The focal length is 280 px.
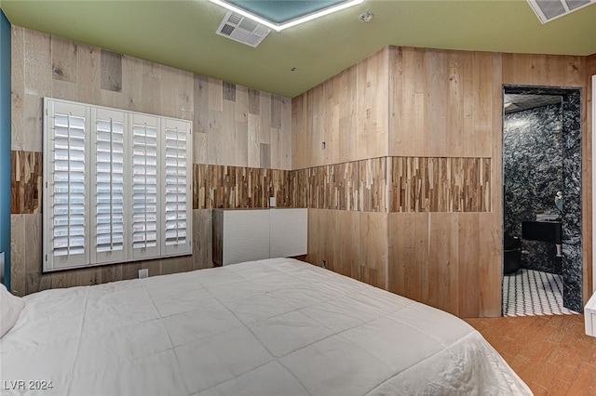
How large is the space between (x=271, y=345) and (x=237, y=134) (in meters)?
2.95

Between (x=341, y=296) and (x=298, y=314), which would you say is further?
(x=341, y=296)

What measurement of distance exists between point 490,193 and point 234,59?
295cm

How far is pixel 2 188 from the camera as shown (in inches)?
81.7

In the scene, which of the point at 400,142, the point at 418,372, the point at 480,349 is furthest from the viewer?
the point at 400,142

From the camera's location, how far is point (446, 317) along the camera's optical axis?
132cm

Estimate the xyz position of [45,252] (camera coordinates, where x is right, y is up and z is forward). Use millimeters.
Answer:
(-2168, -467, 2361)

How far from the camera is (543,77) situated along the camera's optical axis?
288 cm

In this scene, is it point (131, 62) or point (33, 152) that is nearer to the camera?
point (33, 152)

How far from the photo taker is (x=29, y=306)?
4.63 ft

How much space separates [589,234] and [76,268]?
16.7ft

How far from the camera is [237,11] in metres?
2.09

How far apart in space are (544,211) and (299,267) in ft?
15.5

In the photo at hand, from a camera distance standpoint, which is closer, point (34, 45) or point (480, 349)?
point (480, 349)

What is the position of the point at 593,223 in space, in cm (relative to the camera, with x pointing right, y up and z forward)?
(304, -26, 283)

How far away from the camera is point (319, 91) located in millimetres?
3568

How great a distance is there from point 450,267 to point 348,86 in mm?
2205

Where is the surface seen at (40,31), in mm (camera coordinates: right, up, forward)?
(-2219, 1440, 2373)

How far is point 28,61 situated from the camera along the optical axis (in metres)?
2.36

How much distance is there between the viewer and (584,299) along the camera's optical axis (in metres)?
2.86

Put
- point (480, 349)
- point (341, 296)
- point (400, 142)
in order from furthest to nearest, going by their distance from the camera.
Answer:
point (400, 142), point (341, 296), point (480, 349)

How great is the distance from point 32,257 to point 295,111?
3296mm

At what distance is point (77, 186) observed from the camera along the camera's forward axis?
8.11ft
